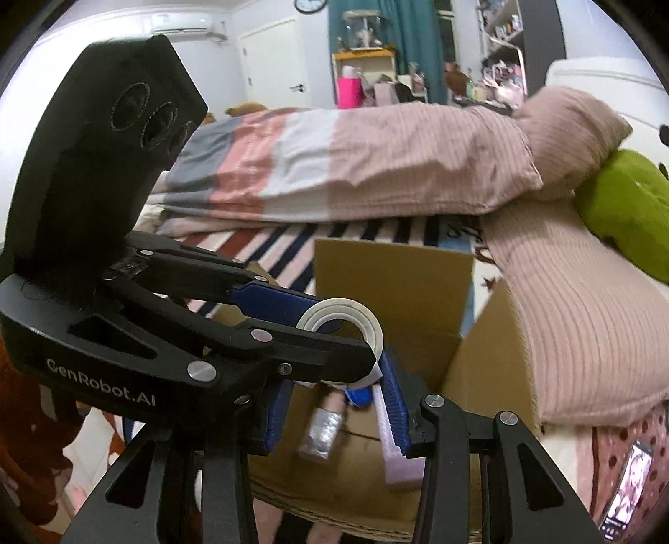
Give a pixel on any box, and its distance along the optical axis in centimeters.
393,293, 20 cm
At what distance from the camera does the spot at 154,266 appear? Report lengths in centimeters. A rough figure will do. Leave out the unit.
10
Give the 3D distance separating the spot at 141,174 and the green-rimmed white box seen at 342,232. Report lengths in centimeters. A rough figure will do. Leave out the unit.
Green-rimmed white box not found
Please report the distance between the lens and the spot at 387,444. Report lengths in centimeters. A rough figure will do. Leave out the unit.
19
